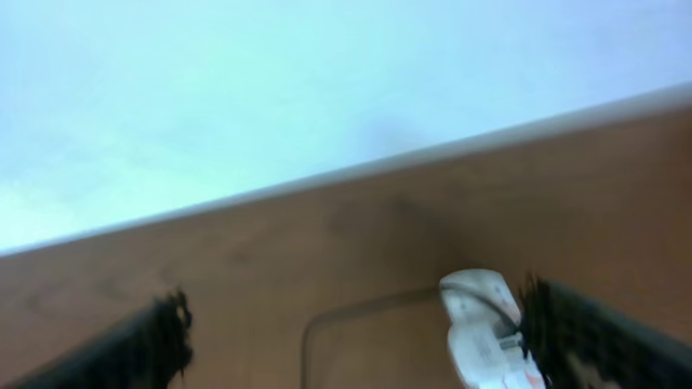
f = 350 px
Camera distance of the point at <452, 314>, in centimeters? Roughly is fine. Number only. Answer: 36
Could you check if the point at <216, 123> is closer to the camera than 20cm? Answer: No
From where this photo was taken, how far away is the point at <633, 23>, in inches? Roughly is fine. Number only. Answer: 16
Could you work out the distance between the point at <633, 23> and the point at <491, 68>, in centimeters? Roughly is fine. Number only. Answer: 17
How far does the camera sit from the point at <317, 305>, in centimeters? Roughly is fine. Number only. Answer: 42
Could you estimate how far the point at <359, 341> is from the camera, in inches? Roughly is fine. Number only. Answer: 15
